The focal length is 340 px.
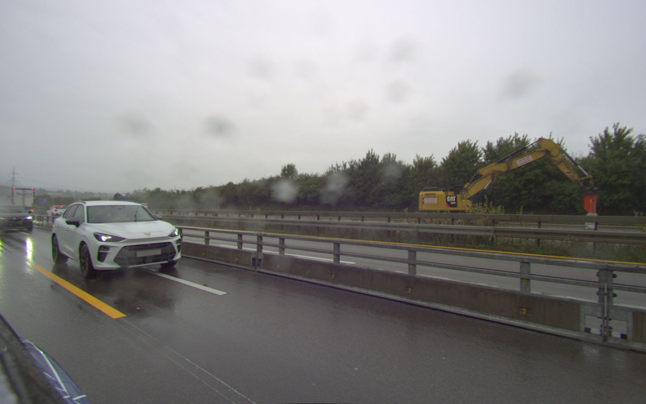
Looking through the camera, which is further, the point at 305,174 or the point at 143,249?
the point at 305,174

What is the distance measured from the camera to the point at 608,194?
2787 cm

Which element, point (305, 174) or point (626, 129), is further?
point (305, 174)

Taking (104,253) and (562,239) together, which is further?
(562,239)

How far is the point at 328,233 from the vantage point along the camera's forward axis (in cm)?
1609

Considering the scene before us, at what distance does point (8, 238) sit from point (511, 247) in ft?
83.8

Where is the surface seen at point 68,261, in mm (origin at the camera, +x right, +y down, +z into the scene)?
(-5872, 1392, 7902)

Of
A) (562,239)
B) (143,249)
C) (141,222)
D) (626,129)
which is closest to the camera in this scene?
(143,249)

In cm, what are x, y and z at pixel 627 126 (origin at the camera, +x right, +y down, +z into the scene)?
(2511, -583, 2722)

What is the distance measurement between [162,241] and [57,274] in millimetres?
2297

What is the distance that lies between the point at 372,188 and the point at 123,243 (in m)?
37.4

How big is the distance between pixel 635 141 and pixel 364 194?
25909 mm

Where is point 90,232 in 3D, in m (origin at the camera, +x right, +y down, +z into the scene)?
(-4.81, 0.64, 7.10)

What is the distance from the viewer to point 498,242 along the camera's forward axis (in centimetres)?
1179

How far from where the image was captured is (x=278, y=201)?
56.2 m

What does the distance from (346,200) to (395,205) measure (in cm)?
751

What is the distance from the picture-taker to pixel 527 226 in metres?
10.8

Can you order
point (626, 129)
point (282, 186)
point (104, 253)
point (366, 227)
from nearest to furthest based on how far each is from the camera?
1. point (104, 253)
2. point (366, 227)
3. point (626, 129)
4. point (282, 186)

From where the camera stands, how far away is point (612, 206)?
28.1 m

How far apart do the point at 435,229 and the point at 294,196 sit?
41139 millimetres

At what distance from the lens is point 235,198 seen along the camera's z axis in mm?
64454

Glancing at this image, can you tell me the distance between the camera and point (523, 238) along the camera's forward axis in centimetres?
1053

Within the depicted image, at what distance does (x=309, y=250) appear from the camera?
11220 mm
